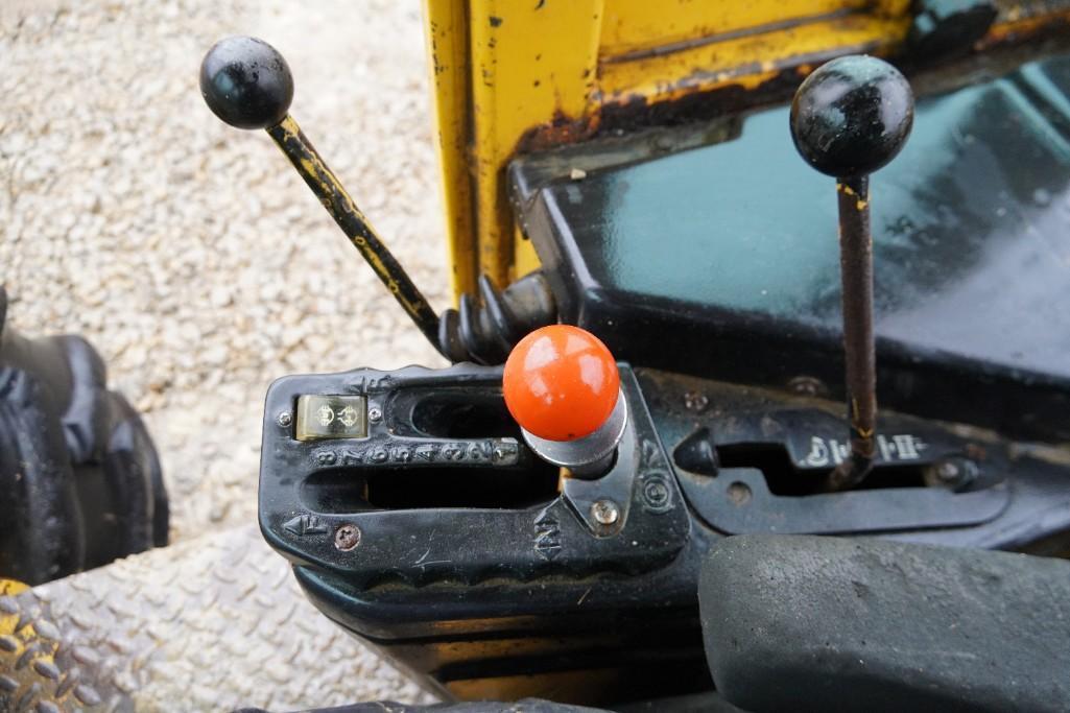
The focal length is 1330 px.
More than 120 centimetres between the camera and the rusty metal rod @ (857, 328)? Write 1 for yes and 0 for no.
0
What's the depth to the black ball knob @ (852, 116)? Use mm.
Around 435 millimetres.
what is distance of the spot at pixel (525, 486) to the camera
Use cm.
Around 58.2 centimetres.
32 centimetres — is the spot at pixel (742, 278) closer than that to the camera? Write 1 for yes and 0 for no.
0
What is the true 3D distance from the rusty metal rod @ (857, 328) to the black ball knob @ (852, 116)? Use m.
Around 0.093 metres.
